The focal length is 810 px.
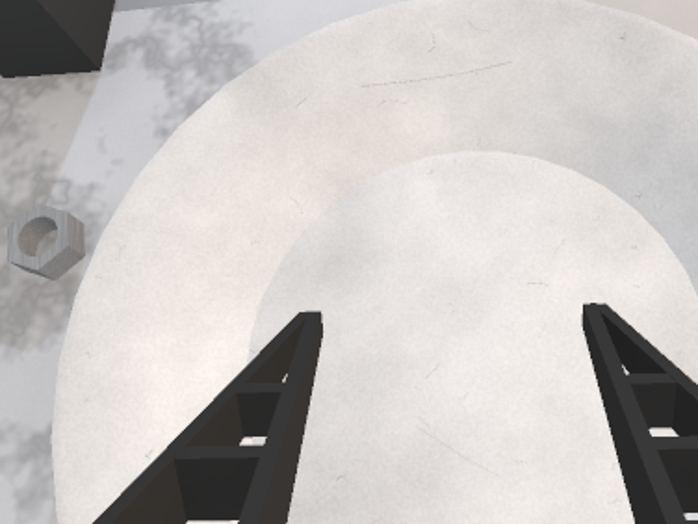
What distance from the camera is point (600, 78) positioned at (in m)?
0.225

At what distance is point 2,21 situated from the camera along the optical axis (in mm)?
255

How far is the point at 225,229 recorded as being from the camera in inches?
9.37

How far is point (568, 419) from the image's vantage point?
0.676 ft

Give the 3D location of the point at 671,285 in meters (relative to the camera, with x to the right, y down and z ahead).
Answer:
(0.086, 0.006, 0.211)

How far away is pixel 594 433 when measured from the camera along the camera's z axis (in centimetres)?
20.4

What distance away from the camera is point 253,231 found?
0.782 ft

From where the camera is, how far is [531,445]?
206 millimetres

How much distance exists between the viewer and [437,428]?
21.3 cm
